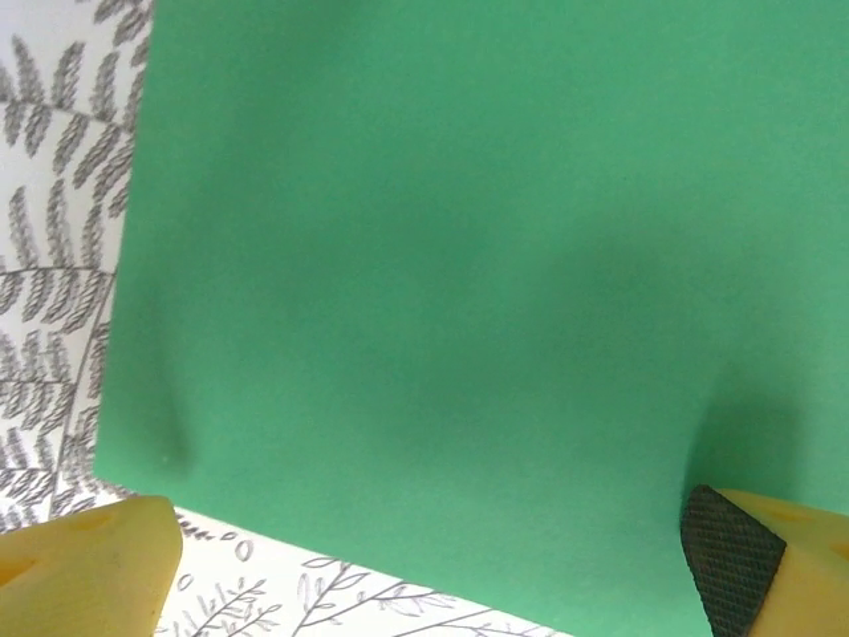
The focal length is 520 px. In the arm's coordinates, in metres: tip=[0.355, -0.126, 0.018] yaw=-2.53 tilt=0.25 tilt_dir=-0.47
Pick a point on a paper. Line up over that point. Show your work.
Paper: pixel (72, 59)
Spot straight below the gripper: (438, 497)
Offset right in the image ~ -0.060 m
Offset up in the image ~ 0.080 m
Image right, in the arm's axes = (cos(yaw), sin(yaw)) = (cos(-2.53), sin(-2.53)) = (-0.819, -0.574)
Image up, in the arm's axes = (-sin(yaw), cos(yaw)) = (0.574, -0.819)
Move = offset right * image right + offset up * image up = -0.060 * (-0.819, -0.574) + 0.080 * (0.574, -0.819) = (0.095, -0.031) m
Goal = tip + move = (0.355, -0.126) + (0.095, -0.031) = (0.450, -0.157) m
Length of the move = sqrt(0.095**2 + (-0.031)**2) = 0.100 m
Lined up before the move (within 0.02 m)? 0.100 >= 0.02, so no
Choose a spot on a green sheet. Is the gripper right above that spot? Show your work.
Green sheet: pixel (484, 272)
Spot straight below the gripper: (438, 497)
Offset right in the image ~ 0.009 m
Offset up in the image ~ 0.044 m
Image right, in the arm's axes = (cos(yaw), sin(yaw)) = (cos(-2.53), sin(-2.53)) = (-0.819, -0.574)
Image up, in the arm's axes = (-sin(yaw), cos(yaw)) = (0.574, -0.819)
Move = offset right * image right + offset up * image up = 0.009 * (-0.819, -0.574) + 0.044 * (0.574, -0.819) = (0.018, -0.041) m
Goal = tip + move = (0.355, -0.126) + (0.018, -0.041) = (0.373, -0.167) m
Length of the move = sqrt(0.018**2 + (-0.041)**2) = 0.045 m
Lined up (within 0.02 m)? 0.045 >= 0.02, so no
